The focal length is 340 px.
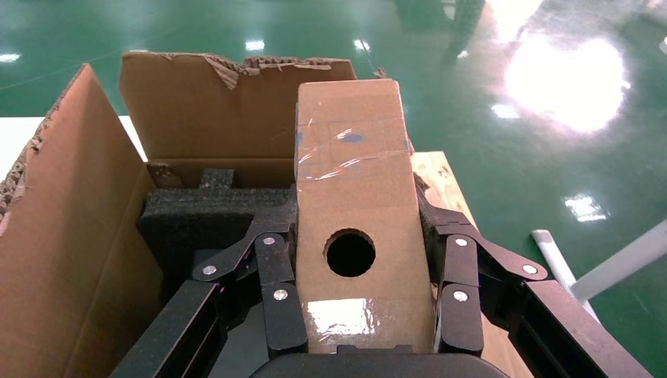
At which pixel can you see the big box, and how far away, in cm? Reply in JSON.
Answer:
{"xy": [71, 227], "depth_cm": 29.3}

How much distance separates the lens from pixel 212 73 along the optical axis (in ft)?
1.193

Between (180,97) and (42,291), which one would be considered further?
(180,97)

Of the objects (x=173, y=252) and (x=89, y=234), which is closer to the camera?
(x=89, y=234)

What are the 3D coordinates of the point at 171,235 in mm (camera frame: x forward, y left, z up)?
(419, 202, -52)

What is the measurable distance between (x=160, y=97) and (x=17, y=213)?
7.25 inches

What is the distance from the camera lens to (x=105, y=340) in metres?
0.332

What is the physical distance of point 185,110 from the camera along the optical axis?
392 millimetres

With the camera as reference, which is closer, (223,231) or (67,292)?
(67,292)

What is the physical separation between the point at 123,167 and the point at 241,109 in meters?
0.147

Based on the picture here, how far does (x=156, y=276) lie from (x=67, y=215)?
18.7cm

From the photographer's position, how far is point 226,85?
1.227 feet

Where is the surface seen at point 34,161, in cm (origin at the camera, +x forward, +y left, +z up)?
(25.5, 22.6, 2.3)

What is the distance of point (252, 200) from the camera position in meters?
0.412

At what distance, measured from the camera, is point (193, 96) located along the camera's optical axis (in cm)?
37.9

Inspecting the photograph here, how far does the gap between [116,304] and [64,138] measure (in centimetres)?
17.6

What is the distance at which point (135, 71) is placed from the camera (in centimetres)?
35.0

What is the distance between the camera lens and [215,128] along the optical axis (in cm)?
41.5
